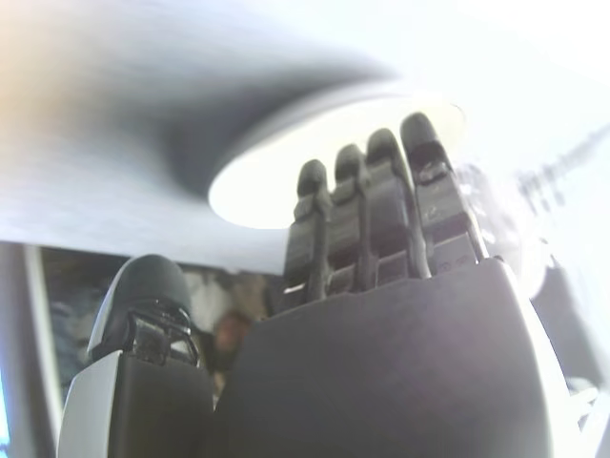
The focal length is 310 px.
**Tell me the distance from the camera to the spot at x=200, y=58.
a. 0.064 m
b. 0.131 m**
b. 0.131 m

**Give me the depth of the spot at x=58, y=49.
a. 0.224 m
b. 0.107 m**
b. 0.107 m

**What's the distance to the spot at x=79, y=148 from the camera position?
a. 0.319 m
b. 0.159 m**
b. 0.159 m

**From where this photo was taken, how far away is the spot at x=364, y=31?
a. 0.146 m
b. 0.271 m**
a. 0.146 m

